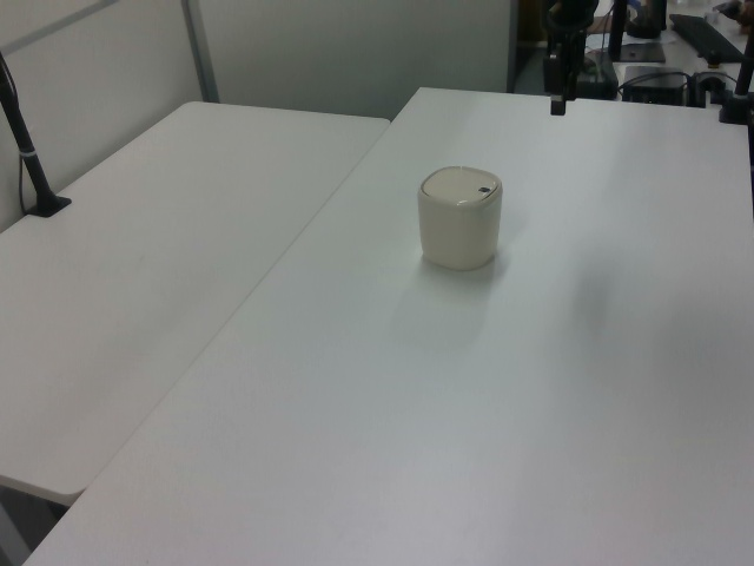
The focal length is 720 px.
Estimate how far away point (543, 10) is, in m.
1.013
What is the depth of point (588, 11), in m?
1.002
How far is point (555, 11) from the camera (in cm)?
100.0
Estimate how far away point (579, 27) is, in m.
1.008
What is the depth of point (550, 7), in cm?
100.1
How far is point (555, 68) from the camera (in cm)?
101.7
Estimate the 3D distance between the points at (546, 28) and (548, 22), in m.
0.010
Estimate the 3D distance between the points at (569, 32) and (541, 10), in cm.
5.2
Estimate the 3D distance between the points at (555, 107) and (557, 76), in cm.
6.4
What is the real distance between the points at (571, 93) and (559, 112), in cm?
6.8
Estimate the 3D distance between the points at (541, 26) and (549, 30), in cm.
1.8
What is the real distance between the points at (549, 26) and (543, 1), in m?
0.034
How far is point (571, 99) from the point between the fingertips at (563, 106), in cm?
2.8
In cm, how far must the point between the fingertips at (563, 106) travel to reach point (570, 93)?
2.9
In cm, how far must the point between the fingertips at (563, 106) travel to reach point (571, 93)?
2.9
